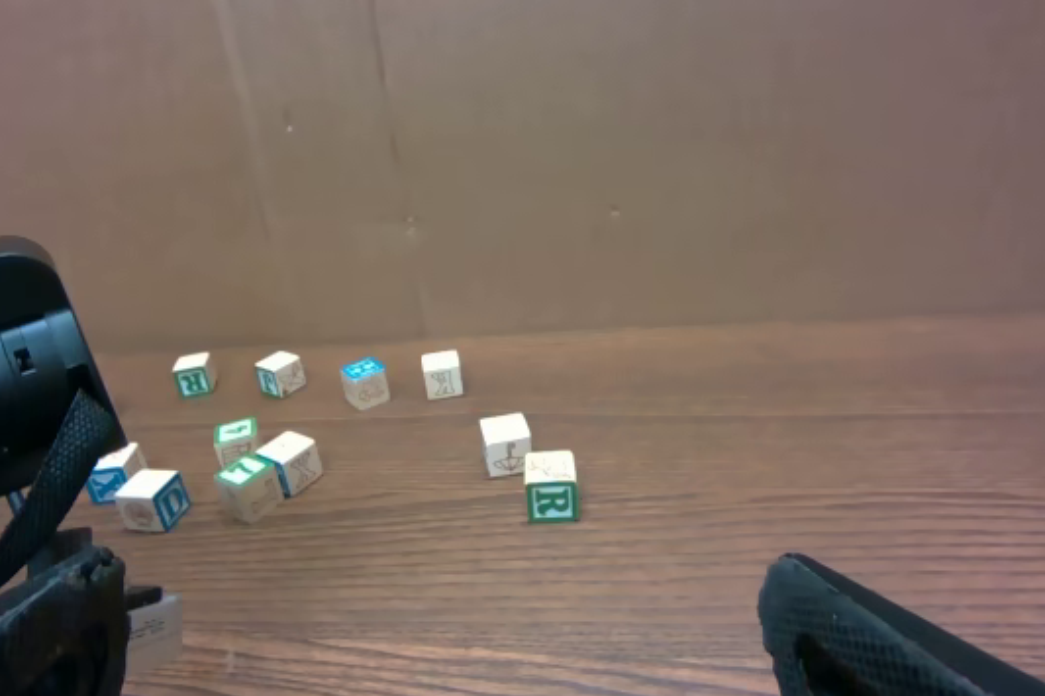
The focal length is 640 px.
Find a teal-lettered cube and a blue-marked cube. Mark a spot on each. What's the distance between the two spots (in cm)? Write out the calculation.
Teal-lettered cube: pixel (549, 463), depth ≈ 38.6 cm
Blue-marked cube: pixel (153, 498), depth ≈ 41.1 cm
Offset across the image ≈ 25.5 cm
Depth offset = 41.1 − 38.6 = 2.5 cm
Total distance = √(offset across the image² + depth offset²) = √(25.5² + 2.5²) = 25.6 cm
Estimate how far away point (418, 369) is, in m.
0.597
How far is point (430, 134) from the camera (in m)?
0.583
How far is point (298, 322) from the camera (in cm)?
69.4
